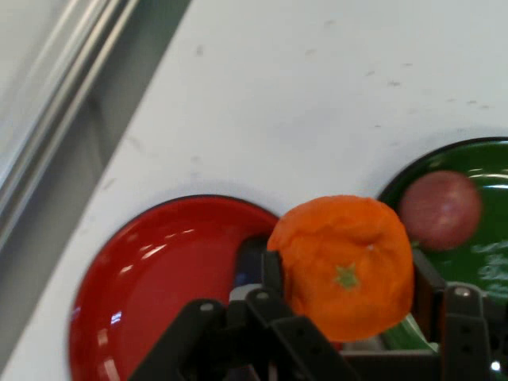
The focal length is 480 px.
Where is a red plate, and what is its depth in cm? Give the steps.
Position in the image: (170, 258)
Endpoints: (70, 345), (252, 204)
Apparent size = √((252 - 70)² + (345 - 204)²) = 230 px
Real size ≈ 21.1 cm
Distance from the camera = focal length · real size / apparent size = 480 · 21.1 / 230 = 44.0 cm
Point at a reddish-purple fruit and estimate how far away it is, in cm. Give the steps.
Position in the image: (440, 206)
Endpoints: (425, 175), (458, 245)
Apparent size = √((458 - 425)² + (245 - 175)²) = 77 px
Real size ≈ 5.9 cm
Distance from the camera = focal length · real size / apparent size = 480 · 5.9 / 77 = 36.8 cm
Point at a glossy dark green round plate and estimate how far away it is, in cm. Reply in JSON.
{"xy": [479, 262], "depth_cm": 40.0}
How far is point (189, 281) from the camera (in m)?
0.455
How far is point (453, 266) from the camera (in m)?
0.404
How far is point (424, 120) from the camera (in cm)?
45.6
